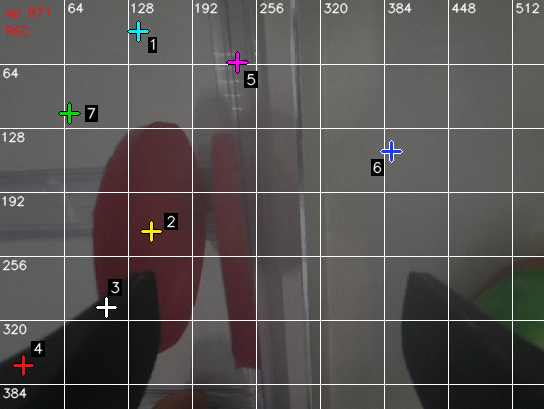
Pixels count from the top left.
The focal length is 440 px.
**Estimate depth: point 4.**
Approx. 3.0 inches.

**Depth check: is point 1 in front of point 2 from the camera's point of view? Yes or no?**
No.

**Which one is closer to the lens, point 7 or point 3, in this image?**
Point 3.

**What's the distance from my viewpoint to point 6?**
Approx. 7.4 inches.

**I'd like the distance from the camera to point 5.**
Approx. 7.2 inches.

